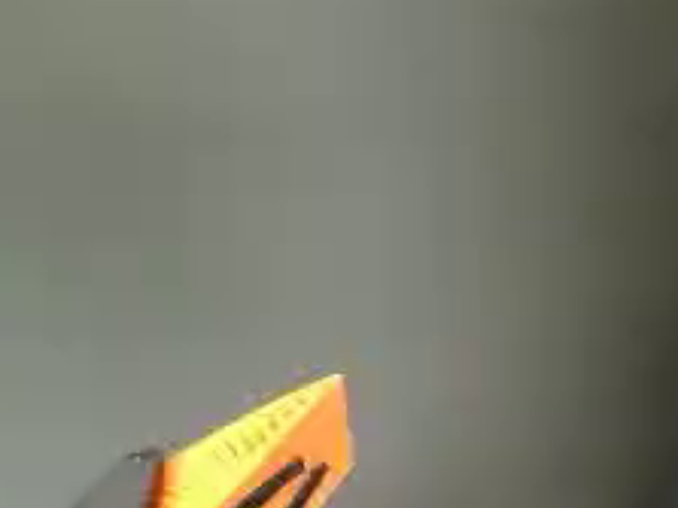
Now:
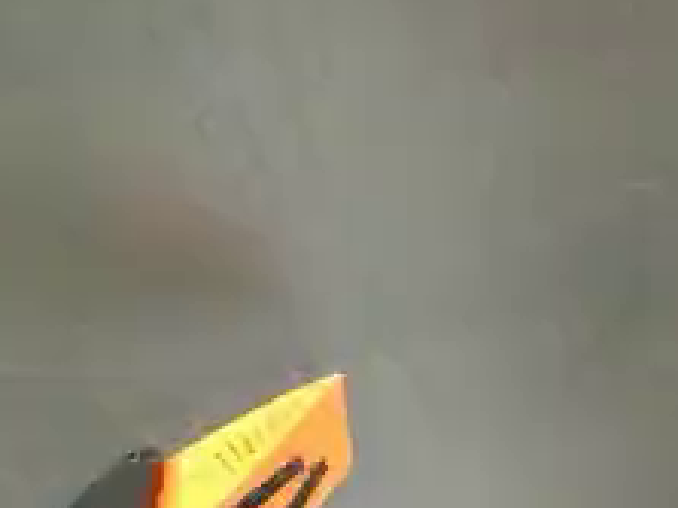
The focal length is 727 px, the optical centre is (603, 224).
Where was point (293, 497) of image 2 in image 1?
on the gripper
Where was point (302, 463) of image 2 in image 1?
on the gripper
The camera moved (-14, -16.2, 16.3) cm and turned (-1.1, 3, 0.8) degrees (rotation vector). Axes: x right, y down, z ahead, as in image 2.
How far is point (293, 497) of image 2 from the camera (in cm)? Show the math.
Same point in image 1: it moves with the camera, so can't triangulate
Depth by eye ≈ 16.3 cm
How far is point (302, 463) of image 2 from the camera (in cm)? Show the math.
Same point in image 1: it moves with the camera, so can't triangulate
Depth by eye ≈ 16.8 cm
